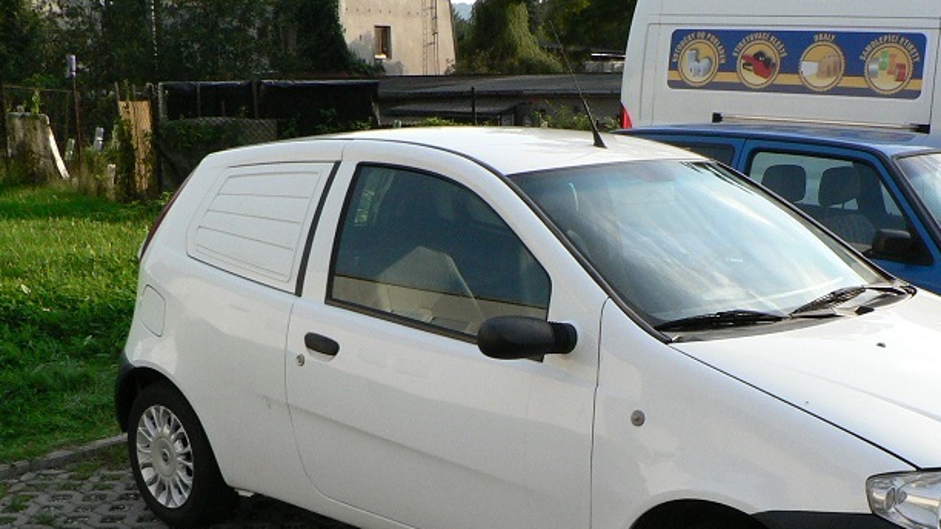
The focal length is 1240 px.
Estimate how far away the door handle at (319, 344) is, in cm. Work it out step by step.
Edges: (303, 339), (339, 350)
Physical size ≈ 11.5 cm
Apparent size = √((339 - 303)² + (350 - 339)²) = 38 px
Distance from the camera = focal length × physical size / apparent size = 1240 × 11.5 / 38 = 375.3 cm
